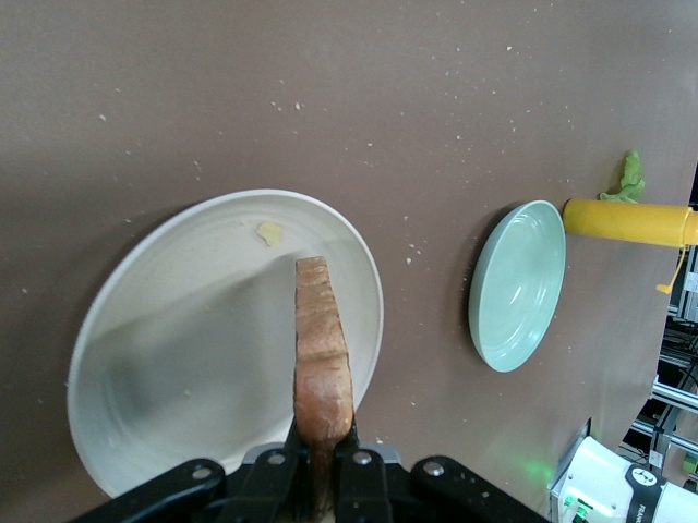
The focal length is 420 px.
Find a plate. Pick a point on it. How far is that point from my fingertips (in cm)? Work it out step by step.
Where the fingertips would meet: pixel (326, 425), depth ≈ 16.4 cm
Plate: pixel (519, 269), depth ≈ 50.1 cm
Ahead = object depth − fingertip depth = 50.1 − 16.4 = 33.7 cm
Right of the fingertips ≈ 20.9 cm
Down from the fingertips ≈ -5.8 cm
Straight-line distance = √(ahead² + right² + down²) = √(33.7² + 20.9² + (-5.8)²) = 40.1 cm
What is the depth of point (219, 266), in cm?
23.7
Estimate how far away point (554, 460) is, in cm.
77.3
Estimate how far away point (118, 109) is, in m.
0.197
